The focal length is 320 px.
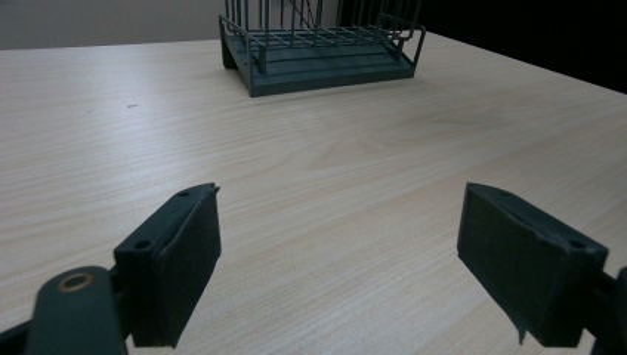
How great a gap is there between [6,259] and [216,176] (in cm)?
11.2

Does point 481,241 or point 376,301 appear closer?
point 481,241

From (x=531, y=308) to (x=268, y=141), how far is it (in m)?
0.221

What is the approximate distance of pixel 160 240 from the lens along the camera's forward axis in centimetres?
6.7

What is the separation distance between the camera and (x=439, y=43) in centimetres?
62.9

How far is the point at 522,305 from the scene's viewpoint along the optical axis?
73 mm

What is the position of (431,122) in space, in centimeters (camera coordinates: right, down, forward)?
(12.0, -5.7, 32.8)

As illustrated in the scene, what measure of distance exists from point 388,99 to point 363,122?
7.4 centimetres

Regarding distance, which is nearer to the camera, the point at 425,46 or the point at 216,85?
the point at 216,85

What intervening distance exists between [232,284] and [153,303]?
93mm

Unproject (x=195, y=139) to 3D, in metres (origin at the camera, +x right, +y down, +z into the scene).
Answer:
(-0.094, -0.030, 0.256)

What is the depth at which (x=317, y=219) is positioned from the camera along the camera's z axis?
19.7 centimetres

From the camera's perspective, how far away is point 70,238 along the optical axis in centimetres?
16.7

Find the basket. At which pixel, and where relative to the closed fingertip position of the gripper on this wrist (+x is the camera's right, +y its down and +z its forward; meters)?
(323, 45), offset (0.002, -0.177, 0.295)

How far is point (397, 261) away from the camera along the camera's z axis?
17.7 centimetres

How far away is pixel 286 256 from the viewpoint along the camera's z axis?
0.563 ft

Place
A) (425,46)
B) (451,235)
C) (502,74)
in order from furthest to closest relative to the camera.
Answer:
(425,46) > (502,74) > (451,235)

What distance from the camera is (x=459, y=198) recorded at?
0.750ft
